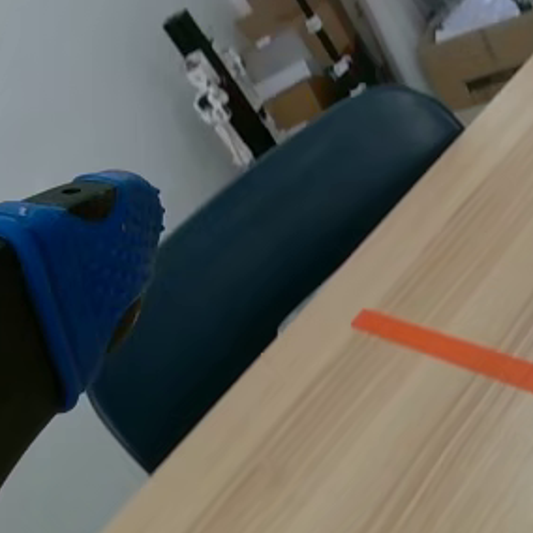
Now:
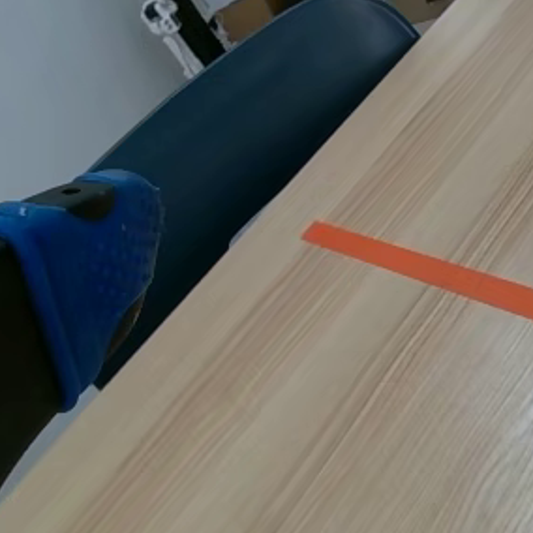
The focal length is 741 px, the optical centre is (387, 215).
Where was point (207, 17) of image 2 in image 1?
[256, 107]
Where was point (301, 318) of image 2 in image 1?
[349, 405]
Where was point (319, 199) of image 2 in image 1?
[368, 287]
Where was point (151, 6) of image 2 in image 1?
[203, 97]
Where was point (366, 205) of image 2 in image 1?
[414, 293]
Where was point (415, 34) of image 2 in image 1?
[460, 126]
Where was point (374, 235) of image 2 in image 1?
[422, 323]
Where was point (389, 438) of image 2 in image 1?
[438, 529]
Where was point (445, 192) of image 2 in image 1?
[492, 281]
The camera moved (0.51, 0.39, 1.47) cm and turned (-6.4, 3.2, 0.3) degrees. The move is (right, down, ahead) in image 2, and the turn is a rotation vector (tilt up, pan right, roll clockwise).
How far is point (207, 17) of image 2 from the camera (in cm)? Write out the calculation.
In image 1: (256, 107)
Lens distortion: small
Without the rotation = (256, 107) rotated by (6.4, -3.2, -0.3) degrees = (208, 20)
Parallax in y = 20 - 17 = 3 px, too small to triangulate
Estimated depth ≈ 201.4 cm
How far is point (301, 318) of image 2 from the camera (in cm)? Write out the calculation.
In image 1: (349, 405)
Lens distortion: small
Without the rotation = (349, 405) rotated by (6.4, -3.2, -0.3) degrees = (309, 320)
Parallax in x = 309 - 301 = 8 px, too small to triangulate
Estimated depth ≈ 50.9 cm
